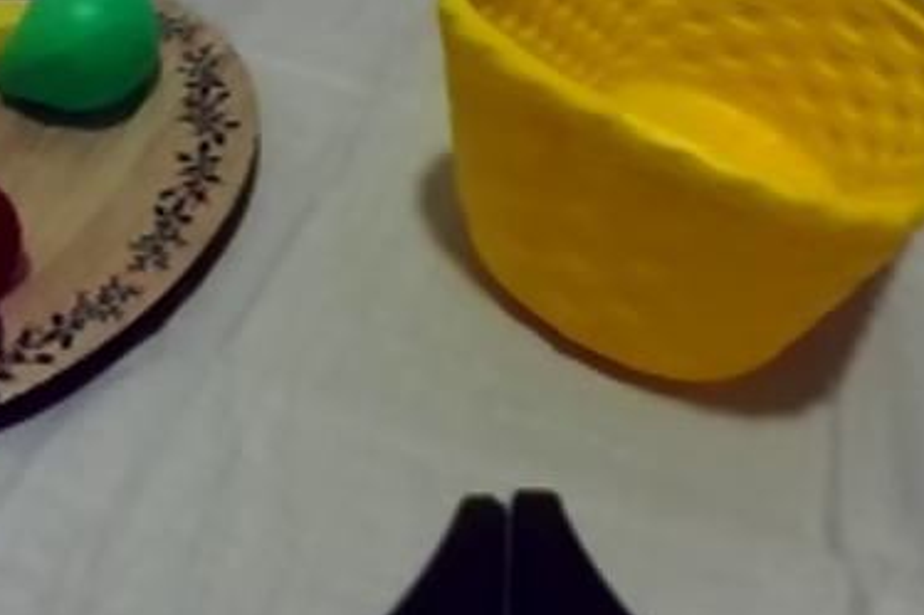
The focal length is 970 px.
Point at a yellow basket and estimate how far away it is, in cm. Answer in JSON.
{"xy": [678, 233], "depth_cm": 28.3}
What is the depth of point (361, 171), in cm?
39.1
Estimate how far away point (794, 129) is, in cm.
45.7
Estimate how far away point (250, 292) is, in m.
0.334
